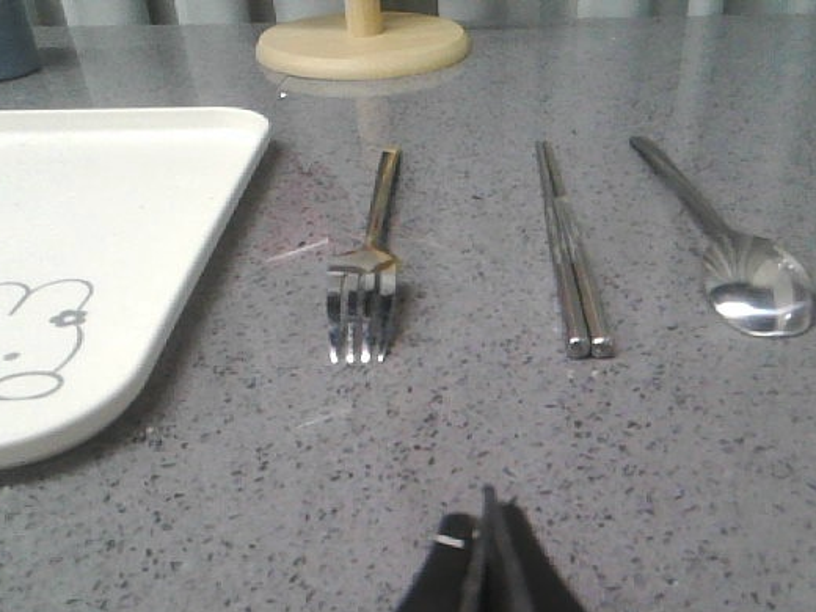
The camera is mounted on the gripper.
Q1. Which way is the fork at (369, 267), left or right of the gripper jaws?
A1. Left.

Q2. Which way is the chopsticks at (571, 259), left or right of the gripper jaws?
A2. Right.

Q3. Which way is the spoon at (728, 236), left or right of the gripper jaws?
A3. Right.

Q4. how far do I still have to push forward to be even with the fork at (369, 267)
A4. Roughly 0.161 m.

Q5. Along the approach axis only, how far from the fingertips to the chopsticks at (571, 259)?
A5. Roughly 0.182 m.

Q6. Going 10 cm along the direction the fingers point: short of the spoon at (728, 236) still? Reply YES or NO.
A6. YES.

